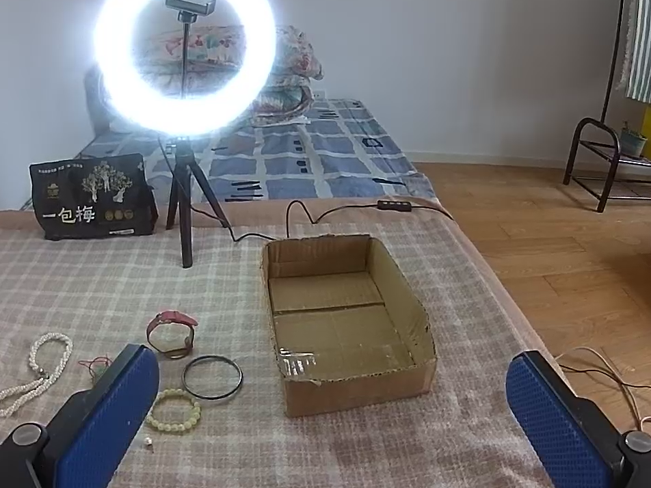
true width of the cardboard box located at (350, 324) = 19 cm
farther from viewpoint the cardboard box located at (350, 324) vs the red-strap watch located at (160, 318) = the cardboard box
